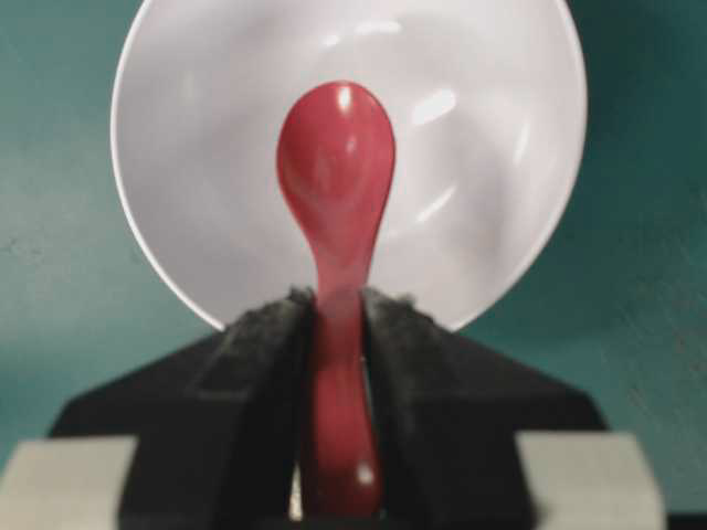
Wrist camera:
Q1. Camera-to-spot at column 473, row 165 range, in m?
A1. 0.250 metres.

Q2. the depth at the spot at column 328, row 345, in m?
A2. 0.153 metres.

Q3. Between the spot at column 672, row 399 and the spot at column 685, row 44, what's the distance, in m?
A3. 0.126 metres.

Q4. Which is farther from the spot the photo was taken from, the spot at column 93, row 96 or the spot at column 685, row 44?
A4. The spot at column 93, row 96.

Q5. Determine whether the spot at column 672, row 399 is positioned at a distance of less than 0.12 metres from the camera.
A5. No.

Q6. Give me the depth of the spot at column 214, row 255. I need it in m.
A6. 0.246 metres.

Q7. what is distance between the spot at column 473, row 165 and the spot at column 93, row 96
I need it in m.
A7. 0.176 metres.

